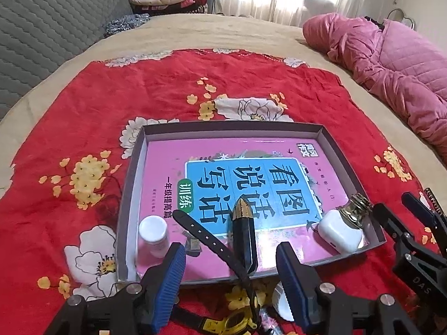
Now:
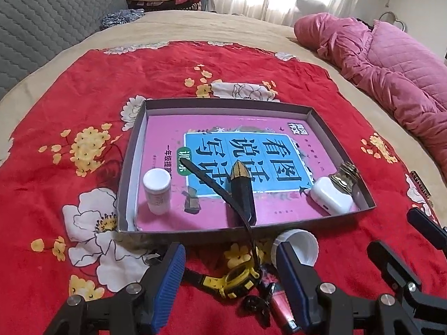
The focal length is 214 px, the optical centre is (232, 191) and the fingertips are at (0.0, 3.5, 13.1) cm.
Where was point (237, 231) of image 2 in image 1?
[237, 281]
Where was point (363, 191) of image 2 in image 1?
[374, 224]
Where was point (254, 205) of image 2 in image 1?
[255, 249]
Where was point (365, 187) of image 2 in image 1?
[376, 221]
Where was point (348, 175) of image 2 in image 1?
[359, 209]
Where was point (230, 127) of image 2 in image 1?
[234, 152]
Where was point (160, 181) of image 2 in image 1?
[156, 232]
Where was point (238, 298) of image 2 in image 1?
out of view
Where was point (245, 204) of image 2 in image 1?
[246, 250]
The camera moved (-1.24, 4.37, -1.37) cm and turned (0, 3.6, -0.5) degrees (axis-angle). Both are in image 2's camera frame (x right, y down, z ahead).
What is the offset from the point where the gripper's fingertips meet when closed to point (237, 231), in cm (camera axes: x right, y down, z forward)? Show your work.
In image 1: (237, 281)
Lens distortion: too large to triangulate
Estimated depth ~ 19.1 cm
Right of the camera = (x - centre x) * depth / focal length = (237 - 232) * 19.1 / 214 = 0.4 cm
Down from the camera = (y - centre y) * depth / focal length = (231 - 191) * 19.1 / 214 = 3.6 cm
From the fingertips = (right, down, depth) - fingertips = (0.4, 3.6, 19.1) - (0.0, 3.5, 13.1) = (0.4, 0.1, 6.0) cm
Is that point where the fingertips would close? no
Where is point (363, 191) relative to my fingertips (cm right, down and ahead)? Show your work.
In image 1: (374, 224)
Lens distortion: too large to triangulate
Estimated depth ~ 25.5 cm
Right of the camera ~ 18.2 cm
Down from the camera ~ 0.0 cm
From the fingertips = (right, down, depth) - fingertips = (18.2, 0.0, 25.5) - (0.0, 3.5, 13.1) = (18.2, -3.5, 12.4) cm
Is that point where the fingertips would close? no
